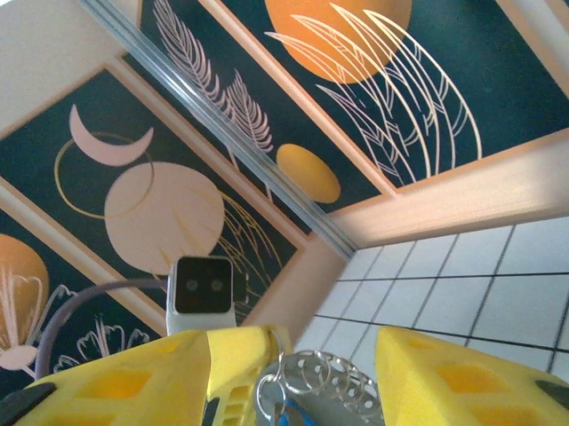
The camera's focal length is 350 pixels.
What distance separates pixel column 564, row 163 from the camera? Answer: It's about 0.441 metres away.
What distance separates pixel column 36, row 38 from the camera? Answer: It's about 0.721 metres away.
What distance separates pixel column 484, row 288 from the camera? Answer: It's about 0.481 metres away.
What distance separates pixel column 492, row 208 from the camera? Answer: It's about 0.562 metres away.
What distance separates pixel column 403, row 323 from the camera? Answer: It's about 0.559 metres away.
